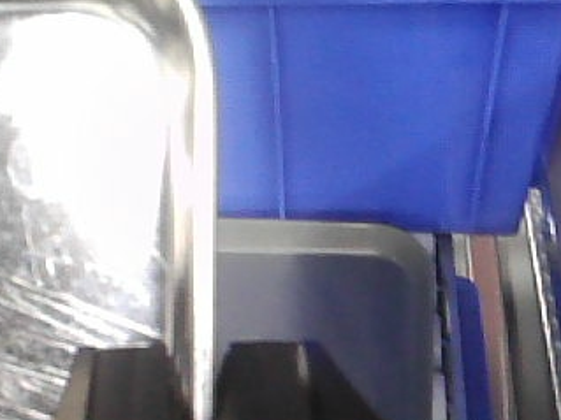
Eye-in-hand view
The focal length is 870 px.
Input: Work out whether pixel <350, 315> or pixel <99, 157> is the more distant one.
Output: Pixel <350, 315>
Input: Pixel <132, 88> from pixel <350, 315>, distance?
Output: ~30.3 cm
Input: Relative to the camera, is pixel <132, 88> farther off than pixel <419, 155>? Answer yes or no.
Output: No
Input: Next, the distance between pixel <510, 65> and pixel <419, 155>.
Output: ~6.4 cm
Input: Estimate how far from the lens pixel <275, 262> is.
Output: ~46.5 cm
